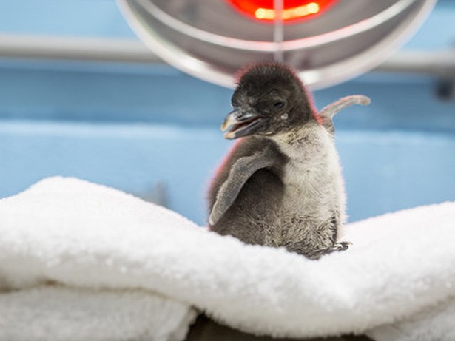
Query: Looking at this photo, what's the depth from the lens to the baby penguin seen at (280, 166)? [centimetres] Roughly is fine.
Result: 64 centimetres from the camera.
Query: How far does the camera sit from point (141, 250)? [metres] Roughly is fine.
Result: Its depth is about 0.52 metres.
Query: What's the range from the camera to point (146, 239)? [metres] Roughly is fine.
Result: 0.53 metres or so.
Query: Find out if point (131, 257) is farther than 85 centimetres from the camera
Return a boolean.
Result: false
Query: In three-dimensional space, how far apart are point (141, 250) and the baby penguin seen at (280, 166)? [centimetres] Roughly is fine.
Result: About 15 centimetres.
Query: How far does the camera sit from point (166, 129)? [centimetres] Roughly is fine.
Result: Maybe 114 centimetres.
